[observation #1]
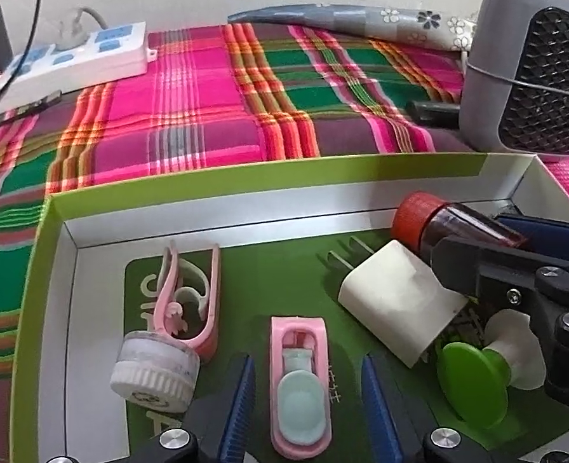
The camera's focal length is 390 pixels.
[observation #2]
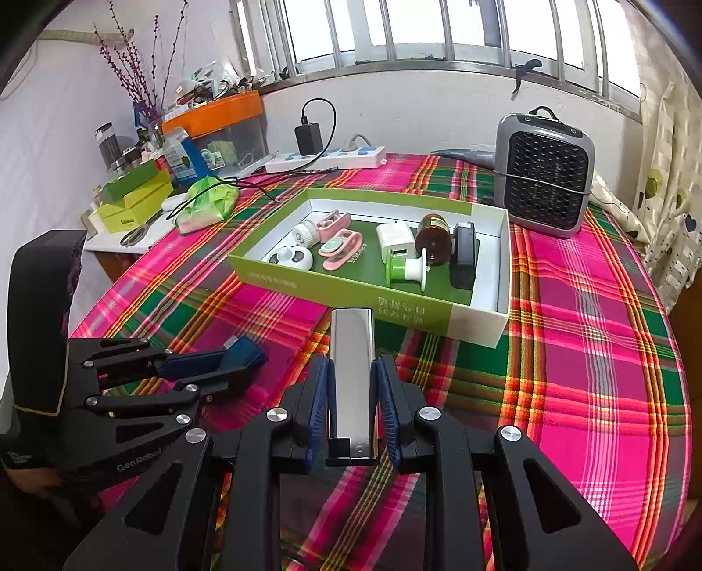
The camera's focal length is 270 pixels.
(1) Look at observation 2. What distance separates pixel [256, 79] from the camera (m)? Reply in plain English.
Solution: Pixel [256, 79] lies at roughly 0.527 m from the camera.
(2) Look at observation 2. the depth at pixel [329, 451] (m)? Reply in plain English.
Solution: Pixel [329, 451] has a depth from the camera of 0.096 m.
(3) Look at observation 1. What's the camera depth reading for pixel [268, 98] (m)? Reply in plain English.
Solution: From where the picture was taken, pixel [268, 98] is about 0.266 m away.
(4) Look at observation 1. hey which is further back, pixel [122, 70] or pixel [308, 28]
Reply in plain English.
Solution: Measured from the camera, the farther of pixel [122, 70] and pixel [308, 28] is pixel [308, 28].
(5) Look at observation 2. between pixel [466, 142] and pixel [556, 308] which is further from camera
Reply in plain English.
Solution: Of the two, pixel [466, 142] and pixel [556, 308], the farther is pixel [466, 142].
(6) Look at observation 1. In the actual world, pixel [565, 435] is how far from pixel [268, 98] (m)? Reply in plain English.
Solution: The vector from pixel [565, 435] to pixel [268, 98] has a length of 0.265 m.
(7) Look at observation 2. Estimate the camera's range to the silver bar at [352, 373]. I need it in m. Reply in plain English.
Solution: The distance between the lens and the silver bar at [352, 373] is 0.115 m.
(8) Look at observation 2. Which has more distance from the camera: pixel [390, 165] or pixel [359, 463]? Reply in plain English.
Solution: Of pixel [359, 463] and pixel [390, 165], the one with the larger depth is pixel [390, 165].
